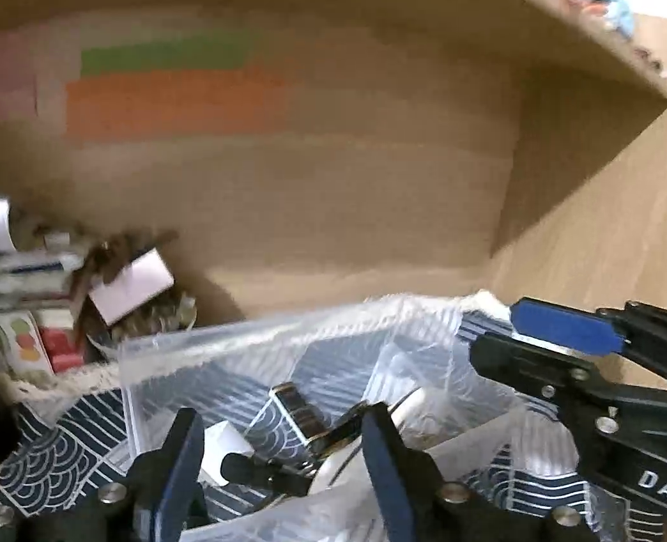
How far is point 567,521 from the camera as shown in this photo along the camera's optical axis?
6.0 centimetres

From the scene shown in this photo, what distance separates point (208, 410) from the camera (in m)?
0.30

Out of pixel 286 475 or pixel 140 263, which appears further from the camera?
pixel 140 263

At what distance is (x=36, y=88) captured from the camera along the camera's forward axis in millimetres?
248

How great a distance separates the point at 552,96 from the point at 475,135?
0.403 ft

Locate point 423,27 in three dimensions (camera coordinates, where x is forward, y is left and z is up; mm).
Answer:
(332, -96, 244)

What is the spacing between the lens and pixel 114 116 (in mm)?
295

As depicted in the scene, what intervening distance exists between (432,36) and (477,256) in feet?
1.00

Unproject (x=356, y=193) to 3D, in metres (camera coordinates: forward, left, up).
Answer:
(0.428, -0.027, 0.085)

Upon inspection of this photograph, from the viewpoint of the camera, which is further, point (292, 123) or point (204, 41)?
point (292, 123)

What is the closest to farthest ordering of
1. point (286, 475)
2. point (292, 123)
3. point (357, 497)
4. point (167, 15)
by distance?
1. point (357, 497)
2. point (286, 475)
3. point (167, 15)
4. point (292, 123)

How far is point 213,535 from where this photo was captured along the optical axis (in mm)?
146

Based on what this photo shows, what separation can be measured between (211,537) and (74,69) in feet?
1.22

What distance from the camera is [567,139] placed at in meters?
0.40

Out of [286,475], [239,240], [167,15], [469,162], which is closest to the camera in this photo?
[286,475]

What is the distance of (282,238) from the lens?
16.43 inches

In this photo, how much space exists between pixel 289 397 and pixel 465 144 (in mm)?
356

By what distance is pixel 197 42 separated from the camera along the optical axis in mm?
295

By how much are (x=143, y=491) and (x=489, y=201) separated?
0.52 meters

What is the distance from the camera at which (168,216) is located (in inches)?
14.05

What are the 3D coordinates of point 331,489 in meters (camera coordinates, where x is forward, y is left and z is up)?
(0.172, -0.002, -0.107)

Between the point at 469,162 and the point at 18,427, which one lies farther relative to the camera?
the point at 469,162

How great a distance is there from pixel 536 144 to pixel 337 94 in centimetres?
26.9
